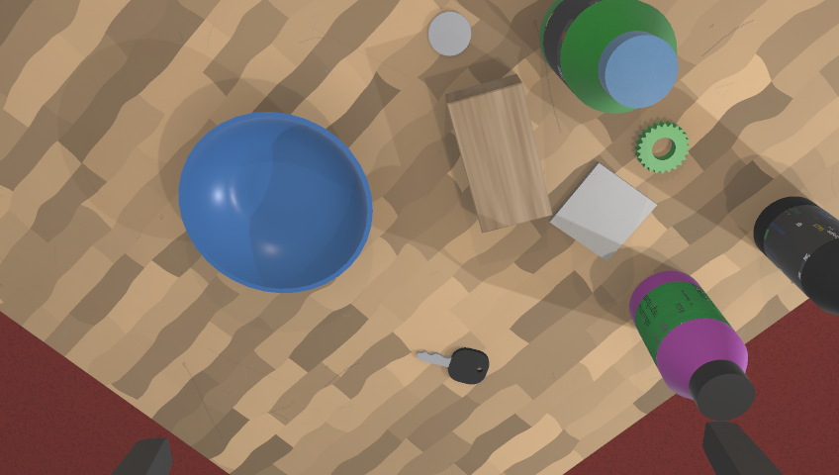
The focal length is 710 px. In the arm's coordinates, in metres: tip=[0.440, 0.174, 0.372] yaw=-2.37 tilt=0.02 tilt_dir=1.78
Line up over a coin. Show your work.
Coin: at (449, 33)
Spot straight below the gripper: (428, 70)
Offset right in the picture ≈ 0.012 m
Offset up in the picture ≈ 0.020 m
Picture right, in the arm's axes = (cos(yaw), sin(yaw)) = (cos(-2.37), sin(-2.37)) = (-0.717, -0.697)
Picture up, in the arm's axes = (-sin(yaw), cos(yaw)) = (0.697, -0.717)
Move = offset right * picture right + offset up * picture up = 0.012 * (-0.717, -0.697) + 0.020 * (0.697, -0.717) = (0.005, -0.023) m
New position = tip + move = (0.440, 0.174) + (0.005, -0.023) = (0.445, 0.151) m
Distance to move = sqrt(0.005^2 + (-0.023)^2) = 0.024 m
Lined up already (within 0.02 m)? 0.024 >= 0.02, so no
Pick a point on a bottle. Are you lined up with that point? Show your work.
Bottle: at (610, 51)
Spot straight below the gripper: (428, 70)
Offset right in the picture ≈ 0.076 m
Offset up in the picture ≈ 0.025 m
Picture right, in the arm's axes = (cos(yaw), sin(yaw)) = (cos(-2.37), sin(-2.37)) = (-0.717, -0.697)
Picture up, in the arm's axes = (-sin(yaw), cos(yaw)) = (0.697, -0.717)
Move = offset right * picture right + offset up * picture up = 0.076 * (-0.717, -0.697) + 0.025 * (0.697, -0.717) = (-0.037, -0.071) m
New position = tip + move = (0.440, 0.174) + (-0.037, -0.071) = (0.403, 0.103) m
Distance to move = sqrt((-0.037)^2 + (-0.071)^2) = 0.080 m
Lined up (within 0.02 m)? 0.080 >= 0.02, so no
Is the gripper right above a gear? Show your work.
Gear: at (652, 138)
Spot straight below the gripper: (428, 70)
Offset right in the picture ≈ 0.129 m
Offset up in the picture ≈ -0.042 m
Picture right, in the arm's axes = (cos(yaw), sin(yaw)) = (cos(-2.37), sin(-2.37)) = (-0.717, -0.697)
Picture up, in the arm's axes = (-sin(yaw), cos(yaw)) = (0.697, -0.717)
Move = offset right * picture right + offset up * picture up = 0.129 * (-0.717, -0.697) + (-0.042) * (0.697, -0.717) = (-0.122, -0.060) m
New position = tip + move = (0.440, 0.174) + (-0.122, -0.060) = (0.318, 0.114) m
Distance to move = sqrt((-0.122)^2 + (-0.060)^2) = 0.136 m
Lined up (within 0.02 m)? 0.136 >= 0.02, so no
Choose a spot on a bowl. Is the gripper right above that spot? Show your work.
Bowl: at (275, 202)
Spot straight below the gripper: (428, 70)
Offset right in the picture ≈ -0.097 m
Offset up in the picture ≈ -0.076 m
Picture right, in the arm's axes = (cos(yaw), sin(yaw)) = (cos(-2.37), sin(-2.37)) = (-0.717, -0.697)
Picture up, in the arm's axes = (-sin(yaw), cos(yaw)) = (0.697, -0.717)
Move = offset right * picture right + offset up * picture up = -0.097 * (-0.717, -0.697) + (-0.076) * (0.697, -0.717) = (0.017, 0.122) m
New position = tip + move = (0.440, 0.174) + (0.017, 0.122) = (0.457, 0.296) m
Distance to move = sqrt(0.017^2 + 0.122^2) = 0.123 m
Lined up (within 0.02 m)? 0.123 >= 0.02, so no
